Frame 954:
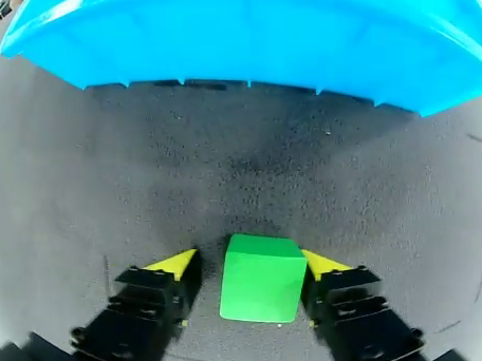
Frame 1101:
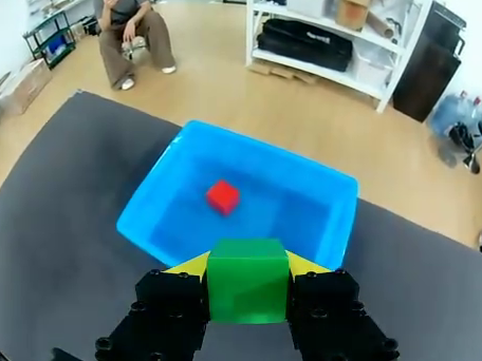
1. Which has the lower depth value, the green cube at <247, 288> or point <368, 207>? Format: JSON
{"answer": "green cube at <247, 288>"}
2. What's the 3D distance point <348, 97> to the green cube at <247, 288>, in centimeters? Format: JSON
{"answer_cm": 174.2}
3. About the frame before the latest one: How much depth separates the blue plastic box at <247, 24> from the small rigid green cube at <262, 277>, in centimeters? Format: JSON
{"answer_cm": 2.0}
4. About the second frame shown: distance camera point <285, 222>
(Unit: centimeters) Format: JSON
{"answer_cm": 28.7}
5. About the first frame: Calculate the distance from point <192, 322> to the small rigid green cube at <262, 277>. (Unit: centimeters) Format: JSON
{"answer_cm": 6.4}
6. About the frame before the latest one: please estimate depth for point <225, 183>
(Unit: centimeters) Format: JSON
{"answer_cm": 10.5}
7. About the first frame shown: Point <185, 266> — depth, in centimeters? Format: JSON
{"answer_cm": 8.6}
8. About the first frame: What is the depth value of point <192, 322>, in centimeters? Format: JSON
{"answer_cm": 10.5}
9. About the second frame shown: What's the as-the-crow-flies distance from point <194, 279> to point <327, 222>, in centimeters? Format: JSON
{"answer_cm": 24.1}
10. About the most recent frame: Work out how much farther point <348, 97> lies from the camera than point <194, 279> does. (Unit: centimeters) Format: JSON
{"answer_cm": 139.5}
